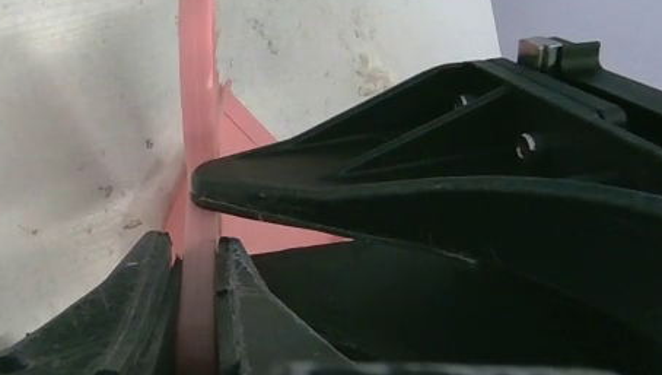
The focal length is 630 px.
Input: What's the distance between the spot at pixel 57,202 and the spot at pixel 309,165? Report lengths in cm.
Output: 18.1 cm
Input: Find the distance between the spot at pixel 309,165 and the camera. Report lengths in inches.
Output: 6.1 in
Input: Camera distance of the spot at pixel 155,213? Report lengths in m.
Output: 0.334 m
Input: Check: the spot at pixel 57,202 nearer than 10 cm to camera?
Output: nope
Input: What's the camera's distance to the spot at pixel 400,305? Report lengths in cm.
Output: 15.8 cm
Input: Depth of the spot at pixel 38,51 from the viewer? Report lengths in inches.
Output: 11.0 in
